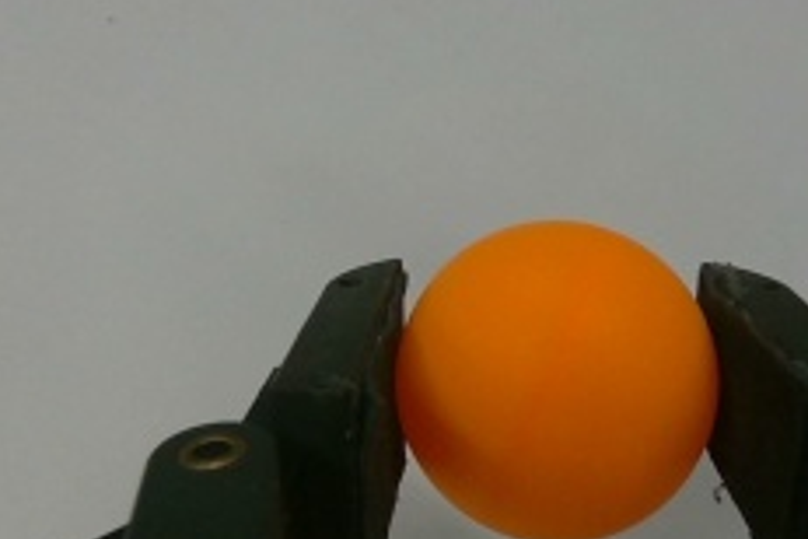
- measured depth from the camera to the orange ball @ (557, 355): 8 cm
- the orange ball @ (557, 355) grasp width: 4 cm
